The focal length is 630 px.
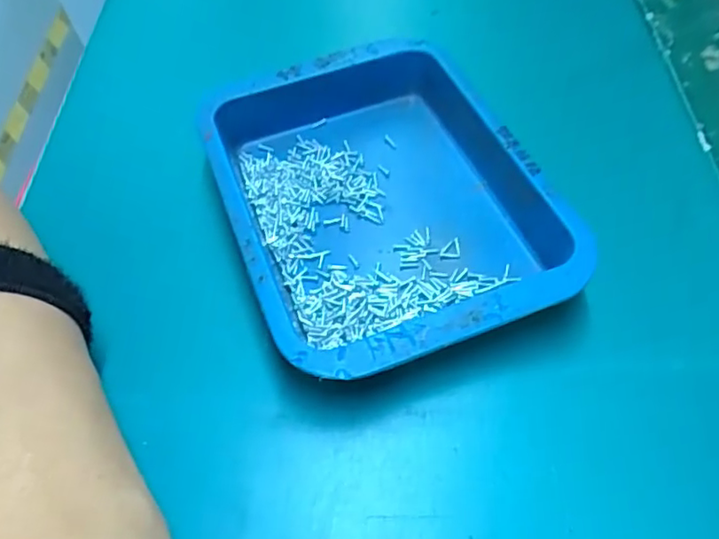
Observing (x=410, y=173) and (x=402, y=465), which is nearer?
(x=402, y=465)

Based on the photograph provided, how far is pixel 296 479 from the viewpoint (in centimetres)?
20.9

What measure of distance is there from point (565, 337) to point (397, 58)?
0.150 m

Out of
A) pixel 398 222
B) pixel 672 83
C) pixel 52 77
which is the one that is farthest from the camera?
pixel 52 77

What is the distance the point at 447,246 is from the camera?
25.4 cm

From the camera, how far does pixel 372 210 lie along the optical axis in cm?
26.8

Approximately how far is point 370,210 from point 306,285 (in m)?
0.045

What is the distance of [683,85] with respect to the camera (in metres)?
0.310

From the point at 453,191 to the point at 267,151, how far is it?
0.283ft

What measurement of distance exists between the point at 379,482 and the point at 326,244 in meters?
0.097

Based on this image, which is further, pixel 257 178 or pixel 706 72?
pixel 706 72

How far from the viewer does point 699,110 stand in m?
0.300

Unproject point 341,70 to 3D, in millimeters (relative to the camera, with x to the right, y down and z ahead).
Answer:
(-8, -91, 288)

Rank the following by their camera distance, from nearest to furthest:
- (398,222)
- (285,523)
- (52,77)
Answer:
(285,523)
(398,222)
(52,77)

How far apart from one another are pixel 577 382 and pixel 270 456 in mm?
111

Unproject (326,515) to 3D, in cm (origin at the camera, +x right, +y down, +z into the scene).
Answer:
(-1.1, 7.9, 20.3)

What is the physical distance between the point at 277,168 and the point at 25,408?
14.9 centimetres

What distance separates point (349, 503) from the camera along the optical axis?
20.5cm

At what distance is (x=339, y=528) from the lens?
0.656ft

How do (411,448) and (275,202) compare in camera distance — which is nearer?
(411,448)

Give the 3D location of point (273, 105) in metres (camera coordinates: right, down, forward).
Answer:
(-0.040, -0.076, 0.290)

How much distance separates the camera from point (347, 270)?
0.816ft

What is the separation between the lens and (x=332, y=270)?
249 mm
